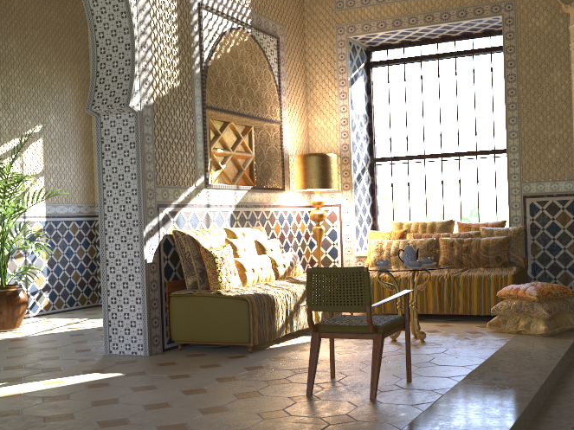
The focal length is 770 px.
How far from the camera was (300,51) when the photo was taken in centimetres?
1417

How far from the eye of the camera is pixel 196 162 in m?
11.0

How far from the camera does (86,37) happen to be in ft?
54.6

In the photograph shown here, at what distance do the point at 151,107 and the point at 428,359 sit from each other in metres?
4.77

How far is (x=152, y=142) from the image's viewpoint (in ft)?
33.2

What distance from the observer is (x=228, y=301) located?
9731 millimetres

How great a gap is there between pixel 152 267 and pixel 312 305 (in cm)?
345

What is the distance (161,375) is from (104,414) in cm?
173

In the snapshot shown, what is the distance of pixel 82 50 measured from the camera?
16518 mm

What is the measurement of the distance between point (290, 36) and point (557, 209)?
5565 mm

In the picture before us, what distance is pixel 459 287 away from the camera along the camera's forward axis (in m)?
11.7

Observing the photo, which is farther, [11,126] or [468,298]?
[11,126]

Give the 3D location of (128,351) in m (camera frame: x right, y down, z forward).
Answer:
(-2.02, 1.76, 9.97)

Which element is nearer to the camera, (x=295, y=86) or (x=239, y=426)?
(x=239, y=426)

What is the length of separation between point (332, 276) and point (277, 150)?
6.44m

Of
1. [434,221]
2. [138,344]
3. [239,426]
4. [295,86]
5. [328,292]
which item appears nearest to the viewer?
[239,426]

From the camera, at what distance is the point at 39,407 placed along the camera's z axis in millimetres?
7260

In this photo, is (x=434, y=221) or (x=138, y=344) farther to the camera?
(x=434, y=221)

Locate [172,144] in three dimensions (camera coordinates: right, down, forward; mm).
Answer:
(-1535, -957, 10518)

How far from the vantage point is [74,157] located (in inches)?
637

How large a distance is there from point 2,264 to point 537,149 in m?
9.08

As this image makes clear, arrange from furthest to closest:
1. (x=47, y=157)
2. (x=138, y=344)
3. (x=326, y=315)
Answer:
(x=47, y=157), (x=326, y=315), (x=138, y=344)

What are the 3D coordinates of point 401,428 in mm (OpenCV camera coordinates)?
(886, 1659, 5870)
